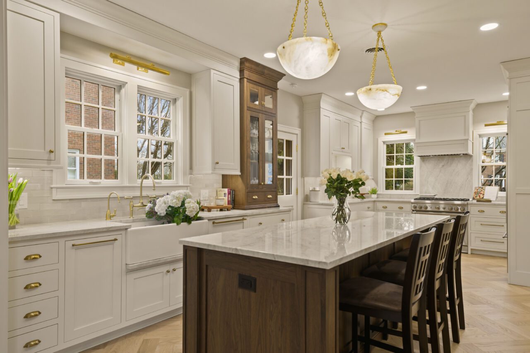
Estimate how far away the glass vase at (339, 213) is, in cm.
262.9
